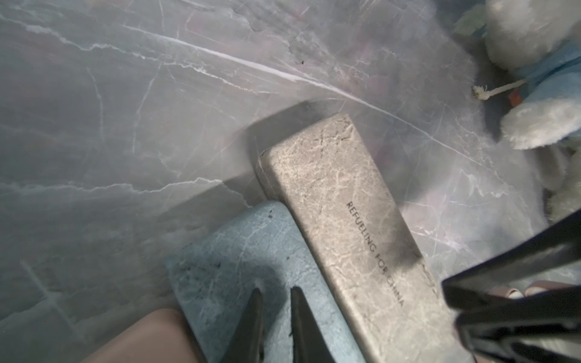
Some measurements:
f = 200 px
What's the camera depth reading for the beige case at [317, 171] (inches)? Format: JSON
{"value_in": 4.6}
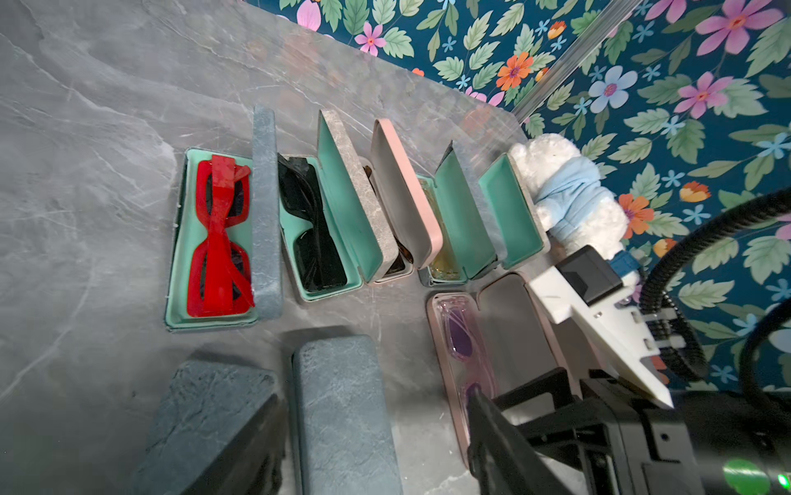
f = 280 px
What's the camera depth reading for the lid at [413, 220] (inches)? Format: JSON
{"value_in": 11.4}
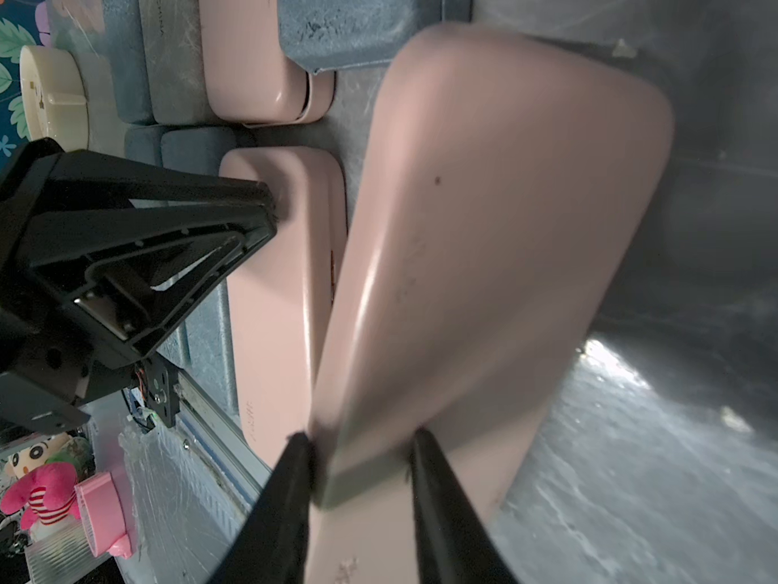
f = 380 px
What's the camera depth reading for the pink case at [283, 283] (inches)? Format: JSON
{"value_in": 7.0}
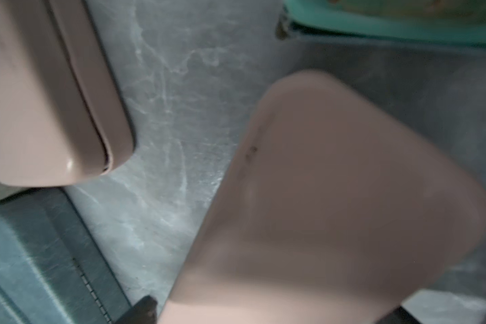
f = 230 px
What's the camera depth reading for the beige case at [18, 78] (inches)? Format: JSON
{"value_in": 3.1}
